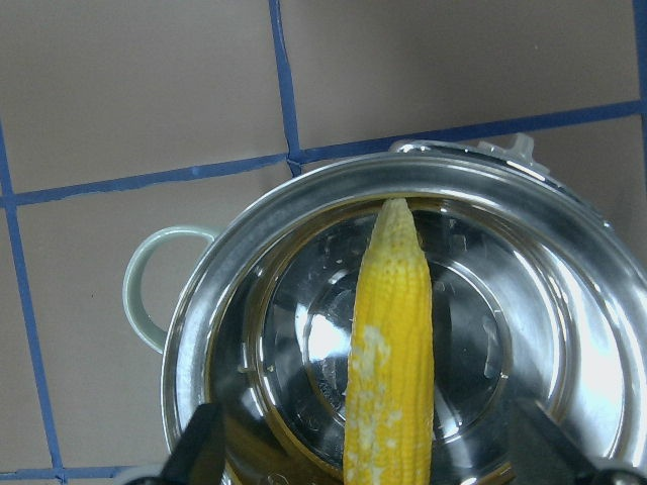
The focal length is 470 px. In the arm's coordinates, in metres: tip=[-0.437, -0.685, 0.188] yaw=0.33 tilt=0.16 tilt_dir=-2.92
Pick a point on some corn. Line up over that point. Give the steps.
Corn: pixel (389, 391)
Where the gripper would land: (375, 343)
Error right in the picture ≈ 0.007 m
Error up in the picture ≈ -0.026 m
Picture right, in the arm's axes = (cos(yaw), sin(yaw)) = (cos(0.33), sin(0.33)) = (0.946, 0.324)
Picture up, in the arm's axes = (-sin(yaw), cos(yaw)) = (-0.324, 0.946)
Move = error right × picture right + error up × picture up = 0.007 × (0.946, 0.324) + (-0.026) × (-0.324, 0.946) = (0.015, -0.022) m
Goal = tip + move = (-0.437, -0.685) + (0.015, -0.022) = (-0.422, -0.707) m
Length of the move = √(0.015² + (-0.022)²) = 0.027 m
Already lined up (within 0.02 m)? 0.027 ≥ 0.02, so no
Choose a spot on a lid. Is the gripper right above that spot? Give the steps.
Lid: pixel (540, 292)
Where the gripper would land: (375, 343)
Error right in the picture ≈ 0.091 m
Error up in the picture ≈ 0.019 m
Picture right, in the arm's axes = (cos(yaw), sin(yaw)) = (cos(0.33), sin(0.33)) = (0.946, 0.324)
Picture up, in the arm's axes = (-sin(yaw), cos(yaw)) = (-0.324, 0.946)
Move = error right × picture right + error up × picture up = 0.091 × (0.946, 0.324) + 0.019 × (-0.324, 0.946) = (0.080, 0.047) m
Goal = tip + move = (-0.437, -0.685) + (0.080, 0.047) = (-0.357, -0.638) m
Length of the move = √(0.080² + 0.047²) = 0.093 m
Lined up (within 0.02 m)? 0.093 ≥ 0.02, so no
